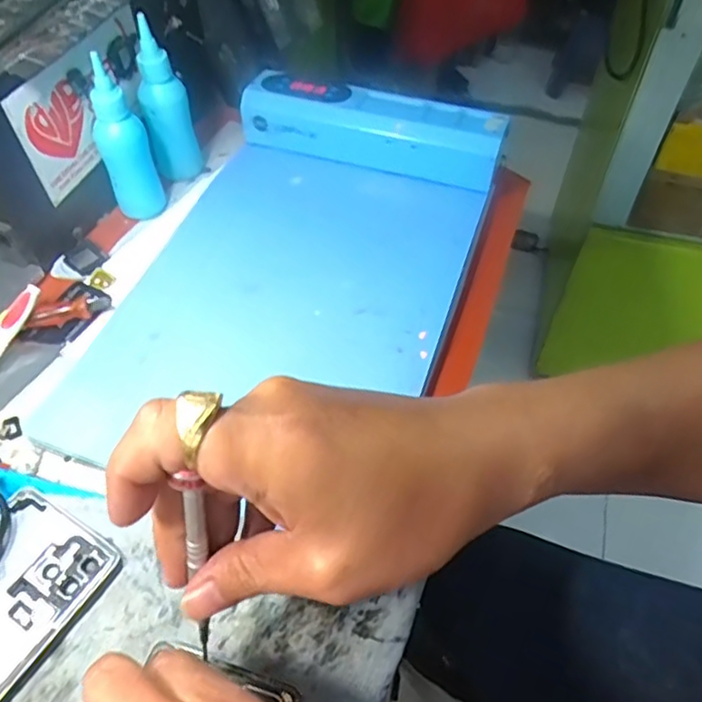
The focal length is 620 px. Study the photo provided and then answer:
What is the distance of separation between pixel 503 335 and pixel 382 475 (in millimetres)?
1256

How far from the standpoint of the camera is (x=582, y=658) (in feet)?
1.629

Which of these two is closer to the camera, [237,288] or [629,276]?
[237,288]

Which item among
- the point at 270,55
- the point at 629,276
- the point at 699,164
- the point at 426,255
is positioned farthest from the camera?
the point at 629,276

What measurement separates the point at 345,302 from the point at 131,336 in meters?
0.142

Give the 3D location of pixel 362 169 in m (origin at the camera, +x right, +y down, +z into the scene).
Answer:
(0.009, -0.147, 0.500)

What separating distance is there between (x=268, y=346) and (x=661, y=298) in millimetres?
916

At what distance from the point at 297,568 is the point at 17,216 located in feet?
1.044

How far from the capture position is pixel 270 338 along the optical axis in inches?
15.91

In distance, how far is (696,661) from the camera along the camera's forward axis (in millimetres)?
466

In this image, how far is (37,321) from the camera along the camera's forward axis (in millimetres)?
401

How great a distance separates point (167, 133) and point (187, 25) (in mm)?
107

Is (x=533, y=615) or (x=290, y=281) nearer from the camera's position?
(x=290, y=281)

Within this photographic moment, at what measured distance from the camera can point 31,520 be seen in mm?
324

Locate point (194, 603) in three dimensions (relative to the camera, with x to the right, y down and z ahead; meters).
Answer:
(-0.058, 0.093, 0.227)

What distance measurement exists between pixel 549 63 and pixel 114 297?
2474 millimetres

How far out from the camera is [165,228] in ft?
1.517

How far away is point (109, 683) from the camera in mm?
225

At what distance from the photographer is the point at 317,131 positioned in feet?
1.604

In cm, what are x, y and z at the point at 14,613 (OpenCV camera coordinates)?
(-16.1, 12.6, 29.5)

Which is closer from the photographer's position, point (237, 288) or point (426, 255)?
point (237, 288)

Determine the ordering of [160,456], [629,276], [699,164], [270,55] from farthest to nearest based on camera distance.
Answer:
[629,276] > [699,164] > [270,55] > [160,456]

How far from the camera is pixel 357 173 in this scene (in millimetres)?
501
